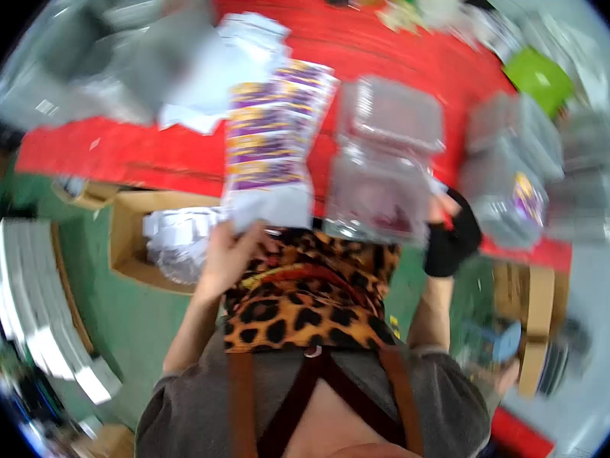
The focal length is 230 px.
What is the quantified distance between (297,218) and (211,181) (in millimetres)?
195

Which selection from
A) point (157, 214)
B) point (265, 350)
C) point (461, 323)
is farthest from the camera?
point (461, 323)

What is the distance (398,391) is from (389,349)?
2.41 inches

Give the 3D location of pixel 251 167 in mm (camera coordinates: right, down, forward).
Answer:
(-82, -94, 343)

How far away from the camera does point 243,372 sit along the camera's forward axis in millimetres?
189

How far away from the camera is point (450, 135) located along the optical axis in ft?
1.47

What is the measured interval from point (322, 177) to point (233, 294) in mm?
329

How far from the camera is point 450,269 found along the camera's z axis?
27.9cm

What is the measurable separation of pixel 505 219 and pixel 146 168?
2.332 ft

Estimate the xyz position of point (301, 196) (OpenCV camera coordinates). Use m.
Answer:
(-0.005, -0.045, 0.317)

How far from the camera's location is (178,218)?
118.1cm

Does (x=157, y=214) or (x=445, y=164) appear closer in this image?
(x=445, y=164)

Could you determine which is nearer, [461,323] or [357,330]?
[357,330]

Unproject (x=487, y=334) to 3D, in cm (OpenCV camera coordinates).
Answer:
(167.1, 97.5, 149.5)

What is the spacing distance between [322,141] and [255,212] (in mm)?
208

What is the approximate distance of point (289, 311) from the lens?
282 mm

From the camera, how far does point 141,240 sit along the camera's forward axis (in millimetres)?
1190

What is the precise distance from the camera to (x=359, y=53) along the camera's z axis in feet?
1.40

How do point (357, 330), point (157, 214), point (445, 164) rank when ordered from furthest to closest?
point (157, 214) > point (445, 164) > point (357, 330)

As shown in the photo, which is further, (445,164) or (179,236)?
(179,236)

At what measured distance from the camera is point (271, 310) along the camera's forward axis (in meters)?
0.29

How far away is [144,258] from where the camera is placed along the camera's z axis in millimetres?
1229

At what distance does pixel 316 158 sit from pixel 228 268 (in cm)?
25.5
